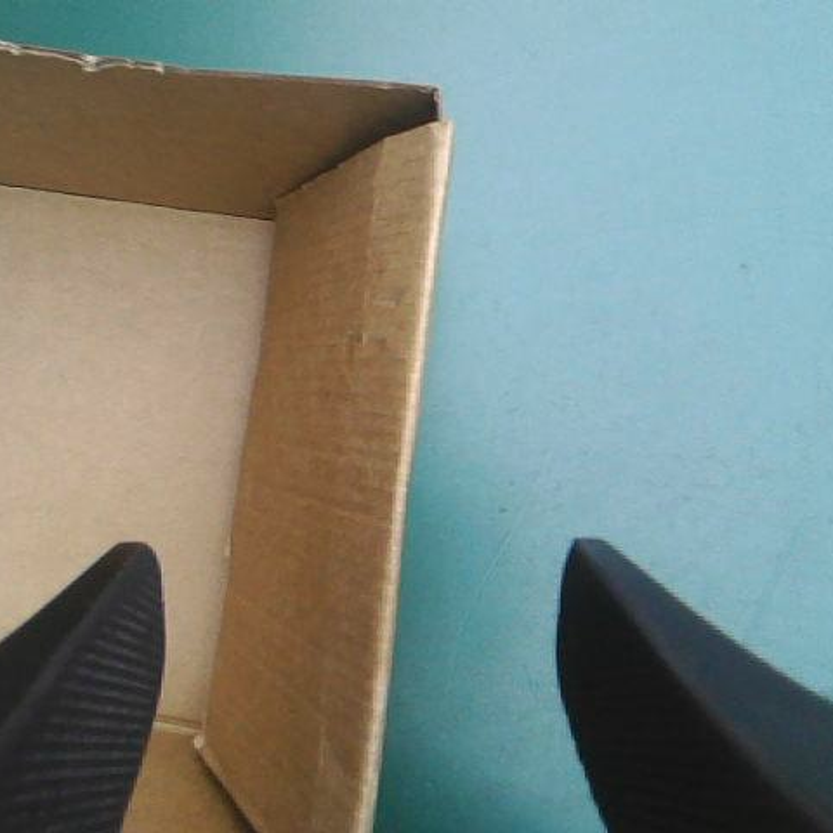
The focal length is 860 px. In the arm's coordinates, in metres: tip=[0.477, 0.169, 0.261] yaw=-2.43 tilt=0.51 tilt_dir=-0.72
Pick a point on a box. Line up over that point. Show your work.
Box: at (111, 295)
Spot straight below the gripper: (369, 570)
Error right in the image ≈ -0.094 m
Error up in the image ≈ 0.084 m
Image right, in the arm's axes = (cos(yaw), sin(yaw)) = (cos(-2.43), sin(-2.43)) = (-0.757, -0.653)
Image up, in the arm's axes = (-sin(yaw), cos(yaw)) = (0.653, -0.757)
Move = error right × image right + error up × image up = -0.094 × (-0.757, -0.653) + 0.084 × (0.653, -0.757) = (0.126, -0.002) m
Target = tip + move = (0.477, 0.169) + (0.126, -0.002) = (0.603, 0.167) m
Length of the move = √(0.126² + (-0.002)²) = 0.126 m
Lined up to begin with (within 0.02 m)? 0.126 ≥ 0.02, so no
